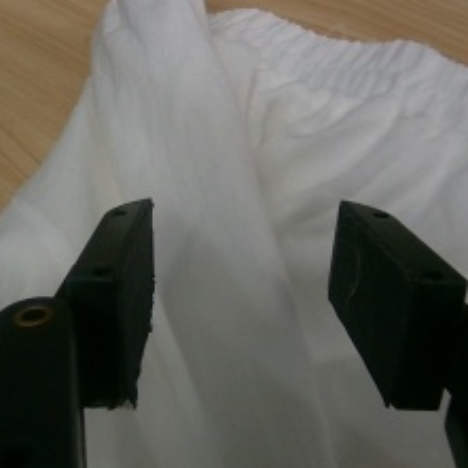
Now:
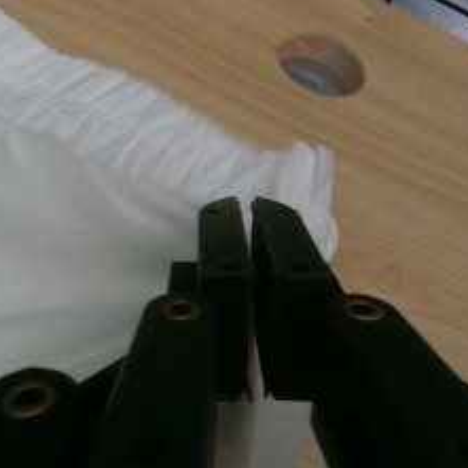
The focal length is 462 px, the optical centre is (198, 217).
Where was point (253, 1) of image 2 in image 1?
out of view
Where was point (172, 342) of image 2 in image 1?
on the gripper
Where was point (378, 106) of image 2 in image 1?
out of view
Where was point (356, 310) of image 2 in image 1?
on the gripper
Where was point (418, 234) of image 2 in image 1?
out of view
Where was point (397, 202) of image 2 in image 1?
out of view
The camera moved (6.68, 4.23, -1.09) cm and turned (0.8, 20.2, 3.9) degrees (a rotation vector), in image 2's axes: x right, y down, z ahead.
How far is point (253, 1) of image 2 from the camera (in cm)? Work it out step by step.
Match in image 1: out of view, so can't triangulate
Depth by eye ≈ 26.4 cm
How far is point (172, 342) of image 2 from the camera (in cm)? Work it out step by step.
Match in image 1: it moves with the camera, so can't triangulate
Depth by eye ≈ 6.3 cm
